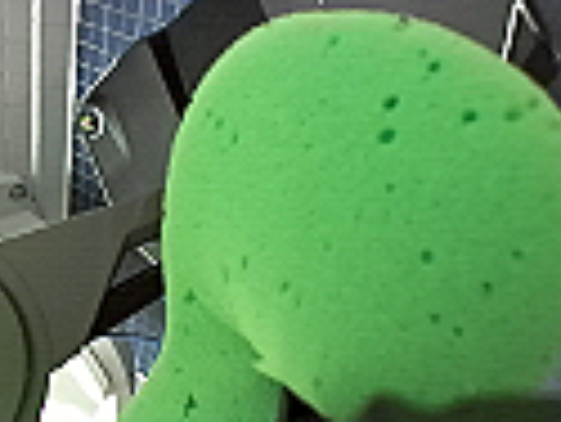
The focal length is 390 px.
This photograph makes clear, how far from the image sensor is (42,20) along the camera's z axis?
1.033m

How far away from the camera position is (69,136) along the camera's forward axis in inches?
45.07

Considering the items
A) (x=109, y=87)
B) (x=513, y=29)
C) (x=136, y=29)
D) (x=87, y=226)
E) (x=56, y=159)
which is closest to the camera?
(x=87, y=226)

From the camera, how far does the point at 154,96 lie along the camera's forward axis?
597mm

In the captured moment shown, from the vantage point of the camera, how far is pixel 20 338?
0.169 meters

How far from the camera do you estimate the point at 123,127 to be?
2.125 feet

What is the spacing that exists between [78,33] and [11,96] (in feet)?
0.911

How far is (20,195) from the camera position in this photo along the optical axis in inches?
41.26

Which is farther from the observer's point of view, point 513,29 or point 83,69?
point 83,69

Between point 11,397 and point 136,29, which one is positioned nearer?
point 11,397

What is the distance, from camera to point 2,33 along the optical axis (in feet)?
3.232

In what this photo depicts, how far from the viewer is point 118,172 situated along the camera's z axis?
0.673 meters

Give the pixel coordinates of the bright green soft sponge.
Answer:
[374, 226]

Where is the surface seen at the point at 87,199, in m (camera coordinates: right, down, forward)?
(-0.600, -0.035, 1.184)

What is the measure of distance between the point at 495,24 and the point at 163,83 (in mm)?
433

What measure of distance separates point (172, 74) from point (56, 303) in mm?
474

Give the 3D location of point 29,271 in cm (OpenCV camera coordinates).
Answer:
(-13.7, 3.3, 20.6)

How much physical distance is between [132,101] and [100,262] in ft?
1.494
